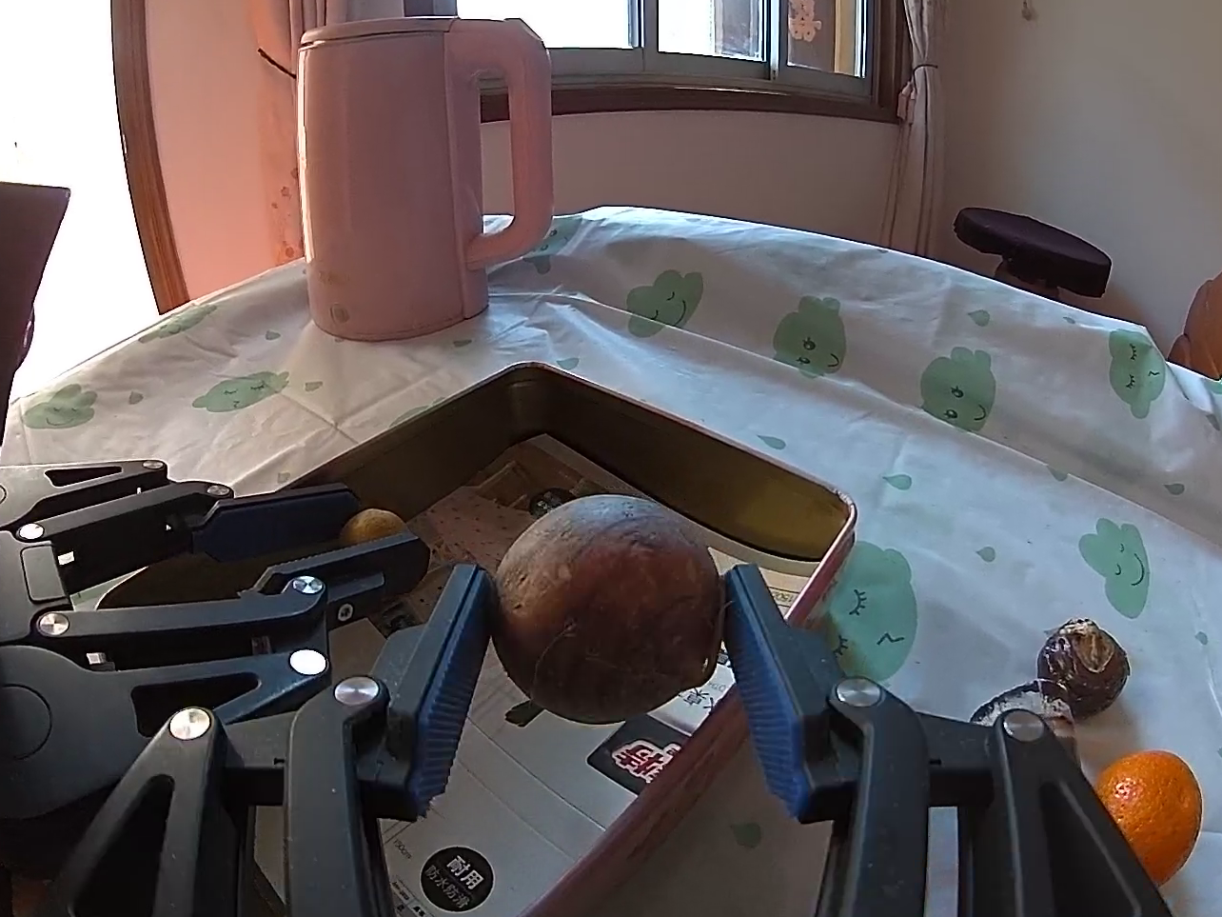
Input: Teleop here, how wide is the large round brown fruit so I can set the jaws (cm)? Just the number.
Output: 4.6
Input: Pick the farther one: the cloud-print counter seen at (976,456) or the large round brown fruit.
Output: cloud-print counter
